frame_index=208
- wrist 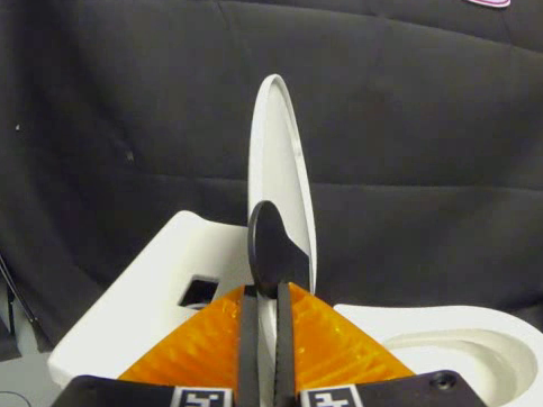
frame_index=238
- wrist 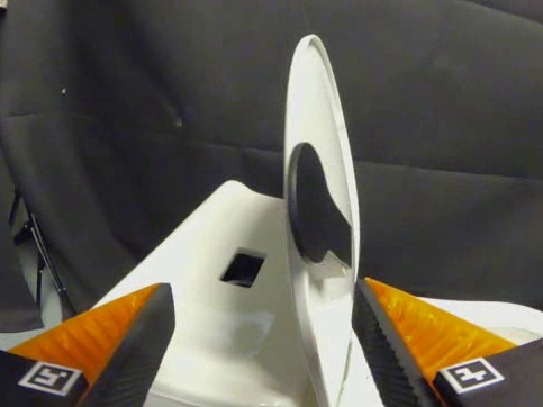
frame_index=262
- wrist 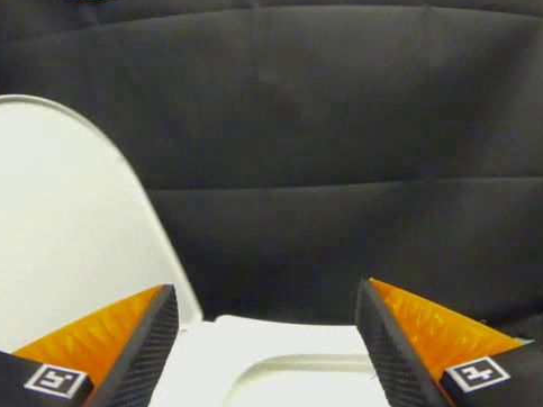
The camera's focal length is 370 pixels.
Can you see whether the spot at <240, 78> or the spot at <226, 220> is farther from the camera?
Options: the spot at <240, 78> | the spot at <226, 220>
the spot at <226, 220>
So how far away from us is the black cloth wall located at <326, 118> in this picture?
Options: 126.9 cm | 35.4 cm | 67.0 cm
67.0 cm
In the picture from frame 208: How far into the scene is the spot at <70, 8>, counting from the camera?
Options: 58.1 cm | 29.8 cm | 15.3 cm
58.1 cm
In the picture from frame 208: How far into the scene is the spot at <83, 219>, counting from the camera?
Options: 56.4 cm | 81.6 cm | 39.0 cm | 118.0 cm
81.6 cm
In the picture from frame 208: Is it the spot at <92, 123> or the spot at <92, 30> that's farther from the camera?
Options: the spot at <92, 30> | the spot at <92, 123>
the spot at <92, 123>
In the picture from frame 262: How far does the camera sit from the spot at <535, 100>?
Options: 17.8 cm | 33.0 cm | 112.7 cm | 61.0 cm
61.0 cm
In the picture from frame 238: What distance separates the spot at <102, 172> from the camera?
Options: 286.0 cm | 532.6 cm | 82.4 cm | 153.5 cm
82.4 cm
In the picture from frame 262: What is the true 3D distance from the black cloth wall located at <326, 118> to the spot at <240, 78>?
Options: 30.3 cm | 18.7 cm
18.7 cm
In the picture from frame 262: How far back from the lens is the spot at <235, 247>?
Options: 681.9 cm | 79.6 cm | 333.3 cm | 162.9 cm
79.6 cm
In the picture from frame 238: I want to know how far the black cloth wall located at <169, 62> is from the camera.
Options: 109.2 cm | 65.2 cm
65.2 cm
